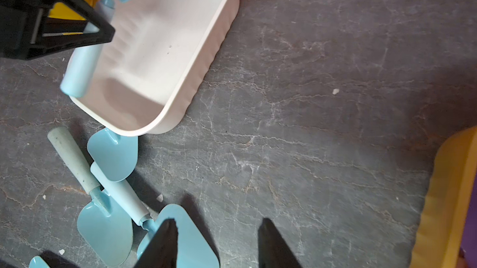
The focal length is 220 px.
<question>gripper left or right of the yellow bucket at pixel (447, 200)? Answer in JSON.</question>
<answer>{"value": "left"}</answer>
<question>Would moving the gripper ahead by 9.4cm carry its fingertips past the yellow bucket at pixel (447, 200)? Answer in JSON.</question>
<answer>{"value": true}</answer>
